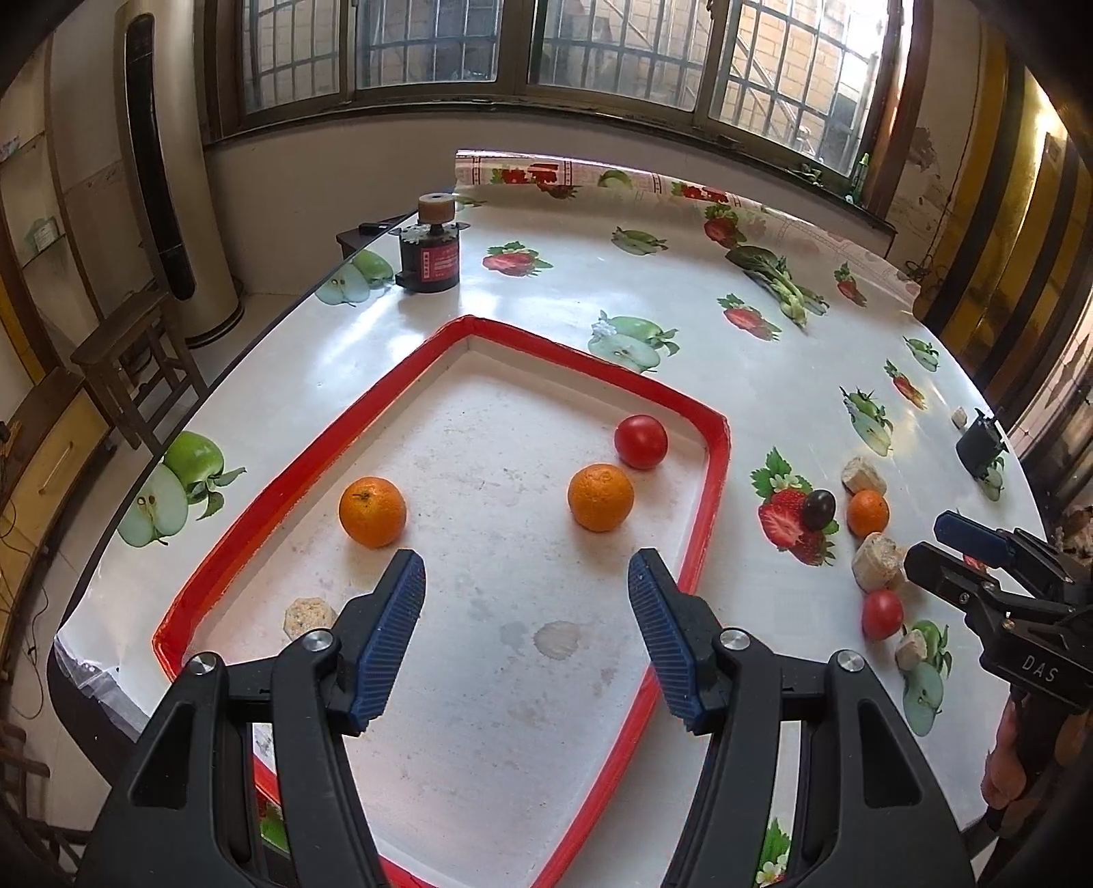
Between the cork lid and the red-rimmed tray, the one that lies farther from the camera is the cork lid.
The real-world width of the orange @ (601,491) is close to 0.034 m.
